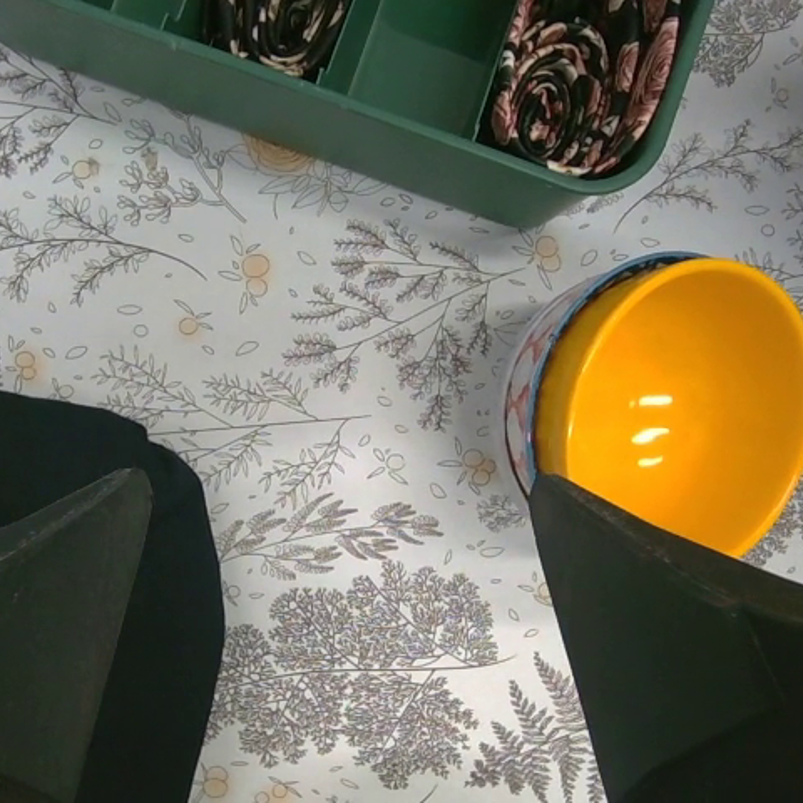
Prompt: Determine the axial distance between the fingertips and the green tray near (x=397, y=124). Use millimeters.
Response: ~140 mm

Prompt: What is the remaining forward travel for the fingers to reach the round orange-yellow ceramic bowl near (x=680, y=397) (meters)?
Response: ~0.084 m

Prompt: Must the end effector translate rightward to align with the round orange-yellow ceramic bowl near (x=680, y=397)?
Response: yep

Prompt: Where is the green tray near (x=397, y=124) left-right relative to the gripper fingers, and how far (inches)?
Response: right 0.7 in

